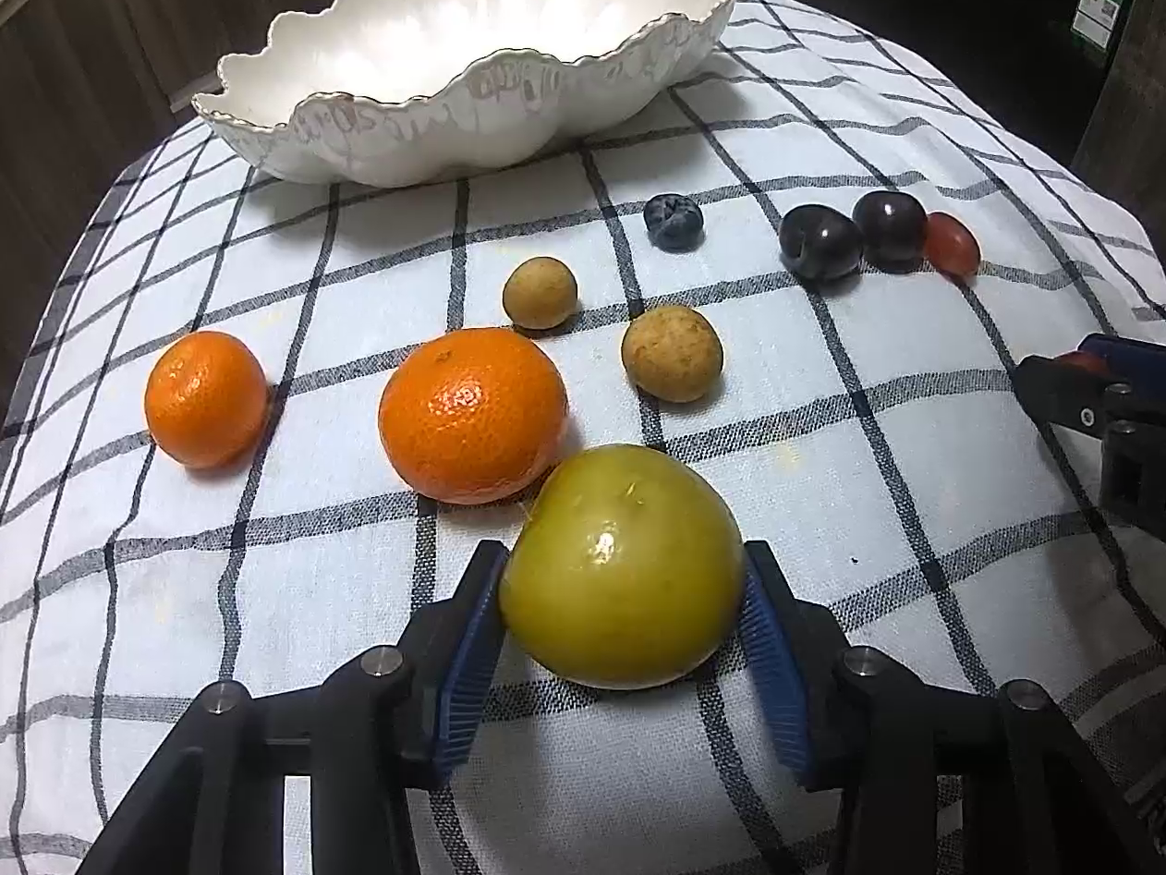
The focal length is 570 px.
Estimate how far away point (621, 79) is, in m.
0.185
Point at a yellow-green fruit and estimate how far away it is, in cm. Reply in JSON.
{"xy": [620, 588], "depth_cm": 8.6}
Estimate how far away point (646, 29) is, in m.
0.165
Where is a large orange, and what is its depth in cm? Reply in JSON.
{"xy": [471, 417], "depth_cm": 11.9}
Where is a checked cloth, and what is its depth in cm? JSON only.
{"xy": [605, 833], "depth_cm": 9.6}
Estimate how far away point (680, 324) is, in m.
0.146
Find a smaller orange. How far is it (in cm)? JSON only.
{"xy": [204, 387], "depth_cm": 13.5}
